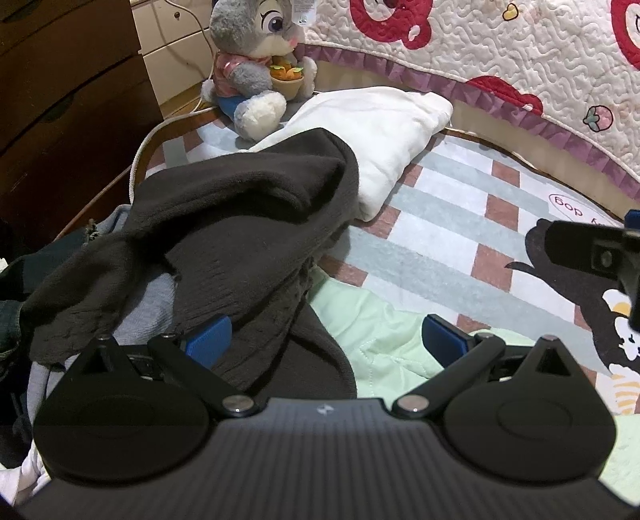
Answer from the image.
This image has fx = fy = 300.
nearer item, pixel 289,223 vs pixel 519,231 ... Pixel 289,223
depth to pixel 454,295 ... 39.1 cm
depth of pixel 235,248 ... 29.9 cm
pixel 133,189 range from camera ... 43.7 cm
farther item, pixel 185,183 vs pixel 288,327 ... Pixel 185,183
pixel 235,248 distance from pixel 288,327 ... 9.6 cm
